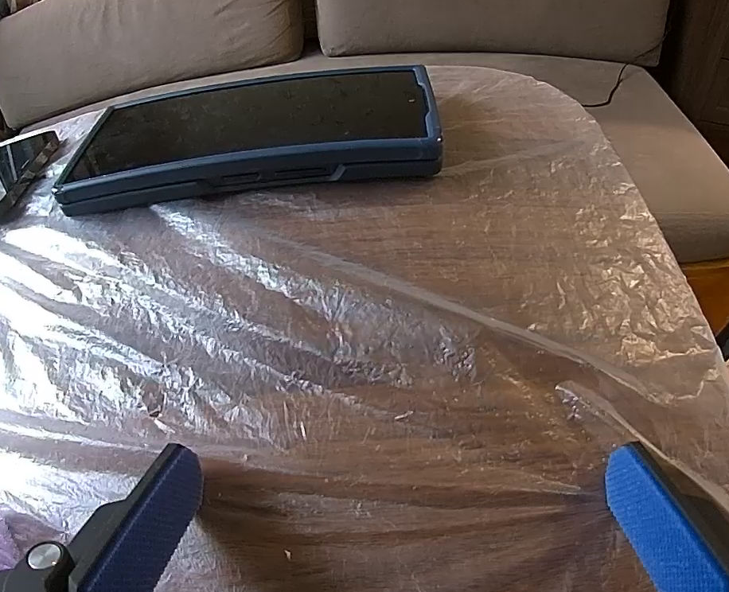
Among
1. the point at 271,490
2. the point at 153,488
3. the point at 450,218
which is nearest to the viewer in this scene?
the point at 153,488

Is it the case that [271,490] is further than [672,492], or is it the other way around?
[271,490]

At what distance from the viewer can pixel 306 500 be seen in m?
0.107

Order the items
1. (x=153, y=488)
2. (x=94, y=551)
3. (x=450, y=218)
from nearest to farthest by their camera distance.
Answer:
(x=94, y=551)
(x=153, y=488)
(x=450, y=218)

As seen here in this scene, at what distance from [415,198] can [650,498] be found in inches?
4.84

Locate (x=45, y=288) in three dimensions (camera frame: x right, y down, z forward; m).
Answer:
(-0.122, -0.004, 0.157)

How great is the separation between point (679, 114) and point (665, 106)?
0.130 ft

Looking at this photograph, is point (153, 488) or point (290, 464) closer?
point (153, 488)

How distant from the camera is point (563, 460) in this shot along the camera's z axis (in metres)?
0.107

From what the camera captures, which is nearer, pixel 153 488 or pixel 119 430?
pixel 153 488

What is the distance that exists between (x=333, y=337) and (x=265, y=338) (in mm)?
20

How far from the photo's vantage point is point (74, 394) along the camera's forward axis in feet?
0.421

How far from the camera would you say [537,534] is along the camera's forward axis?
0.096 metres

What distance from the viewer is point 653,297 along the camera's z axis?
135 millimetres

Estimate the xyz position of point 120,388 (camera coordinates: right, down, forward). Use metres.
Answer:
(-0.072, 0.026, 0.129)

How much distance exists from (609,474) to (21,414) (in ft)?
0.559

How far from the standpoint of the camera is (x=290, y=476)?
0.364 ft

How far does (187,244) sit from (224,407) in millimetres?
66

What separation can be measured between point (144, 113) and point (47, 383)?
0.421 ft

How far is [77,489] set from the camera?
10.9 centimetres

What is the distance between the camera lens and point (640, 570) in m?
0.087

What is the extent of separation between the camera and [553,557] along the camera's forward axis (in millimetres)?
92

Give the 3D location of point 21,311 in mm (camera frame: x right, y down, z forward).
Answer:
(-130, 4, 151)
